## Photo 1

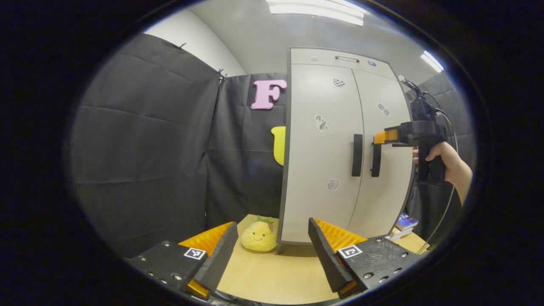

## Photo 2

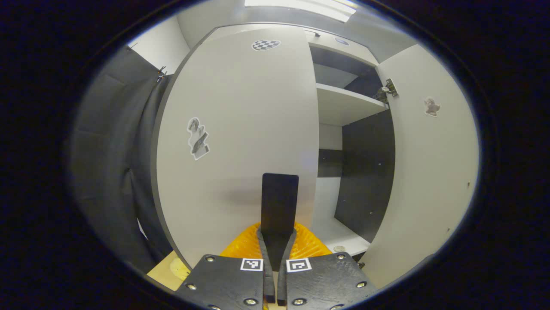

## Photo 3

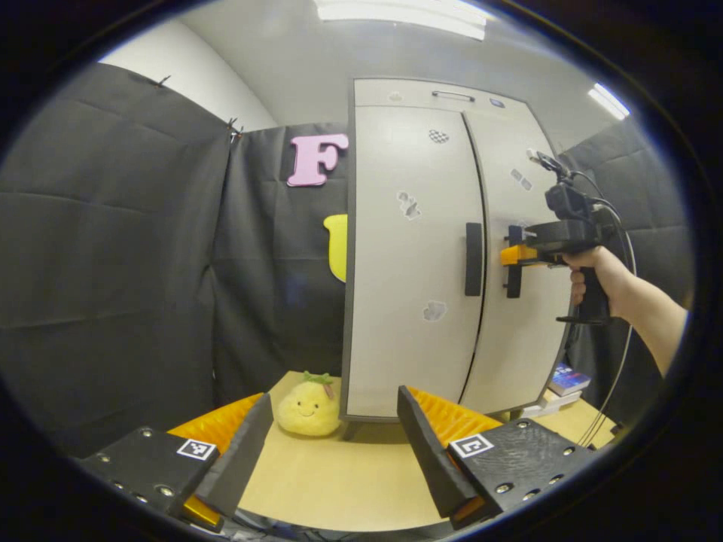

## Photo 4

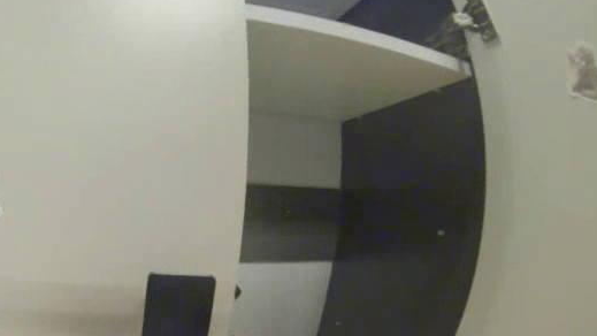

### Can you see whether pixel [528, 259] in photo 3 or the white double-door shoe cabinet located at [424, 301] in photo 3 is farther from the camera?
the white double-door shoe cabinet located at [424, 301] in photo 3

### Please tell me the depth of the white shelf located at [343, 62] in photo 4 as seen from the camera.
~33.5 cm

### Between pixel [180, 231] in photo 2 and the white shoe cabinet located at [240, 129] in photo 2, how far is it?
~19.1 cm

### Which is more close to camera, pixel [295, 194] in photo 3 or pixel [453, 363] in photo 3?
pixel [453, 363] in photo 3

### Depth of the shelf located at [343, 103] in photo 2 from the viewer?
~28.8 cm

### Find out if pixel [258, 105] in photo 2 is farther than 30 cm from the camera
no

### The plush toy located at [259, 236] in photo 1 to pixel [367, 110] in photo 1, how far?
~72.8 cm

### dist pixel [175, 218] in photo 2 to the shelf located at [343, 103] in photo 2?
~43.1 cm

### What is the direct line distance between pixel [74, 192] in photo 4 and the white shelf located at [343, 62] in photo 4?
~26.8 cm

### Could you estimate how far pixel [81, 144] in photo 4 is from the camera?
~15.8 cm

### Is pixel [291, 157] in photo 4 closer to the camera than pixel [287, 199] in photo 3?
yes

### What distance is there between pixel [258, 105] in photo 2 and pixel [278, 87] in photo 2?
~4.0 cm

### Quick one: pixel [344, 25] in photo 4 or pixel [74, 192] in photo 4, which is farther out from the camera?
pixel [344, 25] in photo 4

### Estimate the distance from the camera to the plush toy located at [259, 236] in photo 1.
~50.7 cm

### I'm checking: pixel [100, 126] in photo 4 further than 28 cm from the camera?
no

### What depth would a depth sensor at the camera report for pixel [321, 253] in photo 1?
~8.0 cm

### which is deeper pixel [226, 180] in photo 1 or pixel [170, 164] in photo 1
pixel [226, 180] in photo 1

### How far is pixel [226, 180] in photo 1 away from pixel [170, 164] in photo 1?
~47.2 cm

